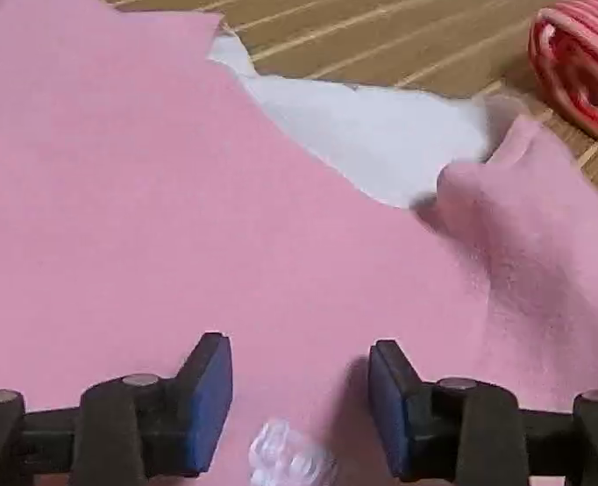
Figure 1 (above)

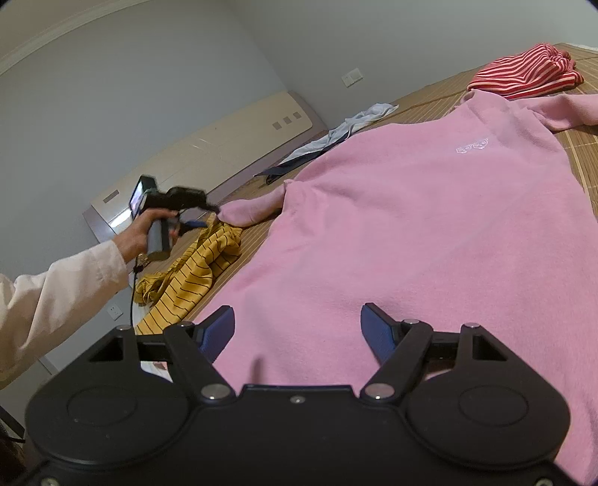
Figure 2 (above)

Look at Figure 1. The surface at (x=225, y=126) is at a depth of 0.208 m.
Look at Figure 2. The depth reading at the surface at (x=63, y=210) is 1.248 m.
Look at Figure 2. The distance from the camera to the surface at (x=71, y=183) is 1.276 m.
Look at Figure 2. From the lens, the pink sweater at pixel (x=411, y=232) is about 0.180 m away.
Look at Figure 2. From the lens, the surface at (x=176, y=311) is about 0.371 m away.
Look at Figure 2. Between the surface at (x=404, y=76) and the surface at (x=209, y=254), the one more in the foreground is the surface at (x=209, y=254).
